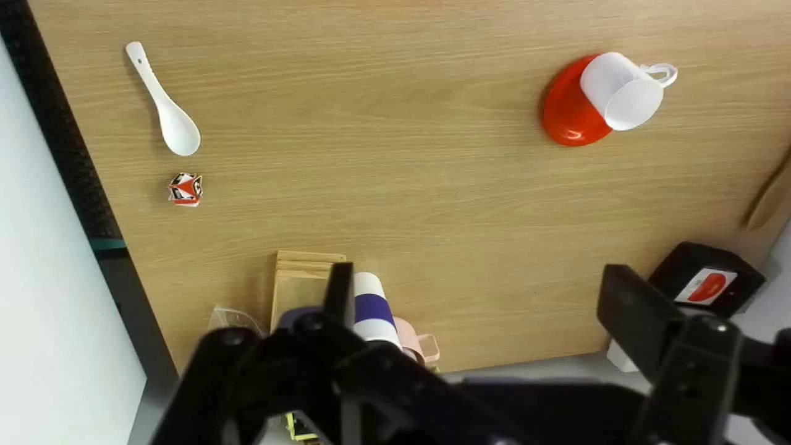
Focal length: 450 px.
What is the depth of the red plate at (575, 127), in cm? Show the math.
Physical size: about 12.3 cm
Edges: (566, 67), (580, 145)
Size in pixels = sqrt((580 - 566)^2 + (145 - 67)^2) = 79 px
Distance from the camera = focal length * physical size / size in pixels = 450 * 12.3 / 79 = 70.1 cm
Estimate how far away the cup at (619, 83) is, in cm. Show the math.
Physical size: about 10.7 cm
Edges: (589, 64), (658, 107)
Size in pixels = sqrt((658 - 589)^2 + (107 - 64)^2) = 81 px
Distance from the camera = focal length * physical size / size in pixels = 450 * 10.7 / 81 = 59.4 cm
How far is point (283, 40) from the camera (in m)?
0.558
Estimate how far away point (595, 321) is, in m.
0.982
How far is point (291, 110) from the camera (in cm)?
60.7
